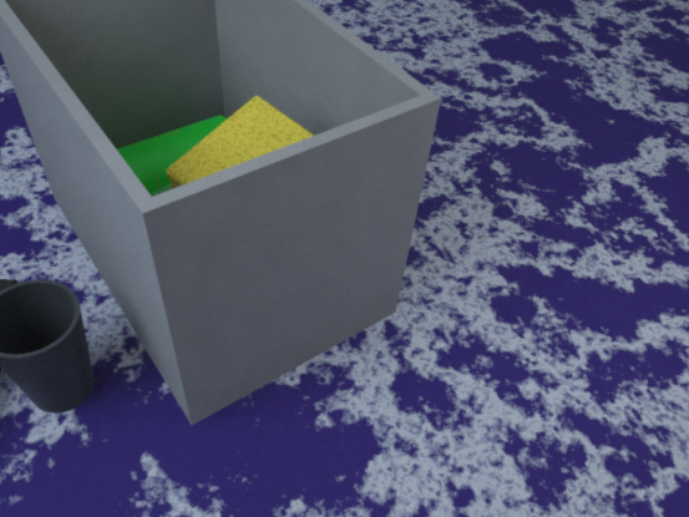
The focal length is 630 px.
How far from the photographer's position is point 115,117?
0.602 m

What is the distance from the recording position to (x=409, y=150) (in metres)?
0.415

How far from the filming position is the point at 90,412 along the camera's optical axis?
47.4cm

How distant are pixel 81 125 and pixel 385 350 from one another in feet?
0.976

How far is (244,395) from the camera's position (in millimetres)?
493

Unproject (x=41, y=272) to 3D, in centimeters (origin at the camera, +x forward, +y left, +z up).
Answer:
(56.4, 27.4, -1.2)

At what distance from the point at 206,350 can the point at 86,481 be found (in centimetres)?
13.1

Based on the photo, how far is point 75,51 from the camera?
1.769 feet

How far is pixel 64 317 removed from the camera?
1.520 ft

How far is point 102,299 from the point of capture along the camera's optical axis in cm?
54.8

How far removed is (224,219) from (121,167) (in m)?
0.061

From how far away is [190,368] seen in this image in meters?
0.423

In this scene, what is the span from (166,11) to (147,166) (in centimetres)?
13.9

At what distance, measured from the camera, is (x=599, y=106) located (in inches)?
31.93

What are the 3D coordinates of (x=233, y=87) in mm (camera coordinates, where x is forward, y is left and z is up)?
(632, 111, 171)

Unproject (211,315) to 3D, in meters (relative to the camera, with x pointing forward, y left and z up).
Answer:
(0.400, 0.085, -0.037)
